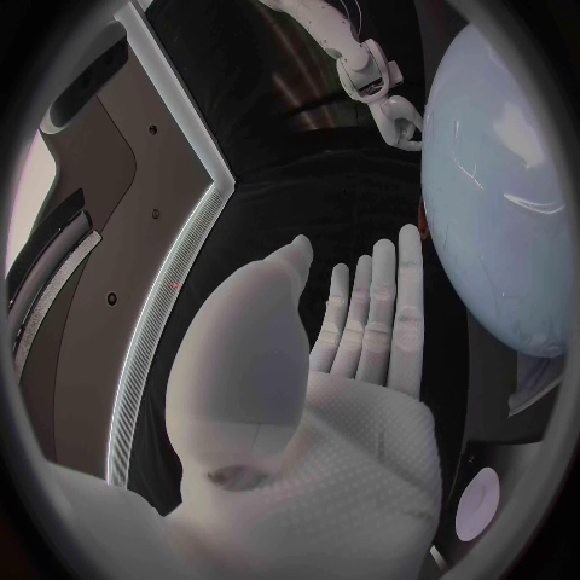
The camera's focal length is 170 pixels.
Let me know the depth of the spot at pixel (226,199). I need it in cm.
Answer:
147.1 centimetres
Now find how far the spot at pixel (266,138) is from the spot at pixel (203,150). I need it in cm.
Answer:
56.0 centimetres
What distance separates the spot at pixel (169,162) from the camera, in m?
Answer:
0.917 metres
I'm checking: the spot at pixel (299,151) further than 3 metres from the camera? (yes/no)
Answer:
no
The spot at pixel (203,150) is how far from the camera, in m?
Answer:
1.111 metres
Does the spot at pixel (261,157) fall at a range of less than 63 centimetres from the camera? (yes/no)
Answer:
no
